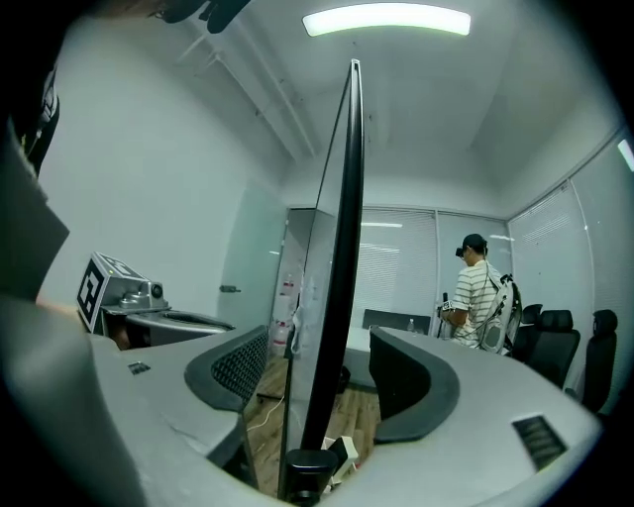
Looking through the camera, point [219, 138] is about 1.2 m away.
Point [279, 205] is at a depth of 2.2 m.
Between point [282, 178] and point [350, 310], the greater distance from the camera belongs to point [282, 178].
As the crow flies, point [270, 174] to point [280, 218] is 0.7 m.
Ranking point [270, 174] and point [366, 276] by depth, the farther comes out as point [270, 174].
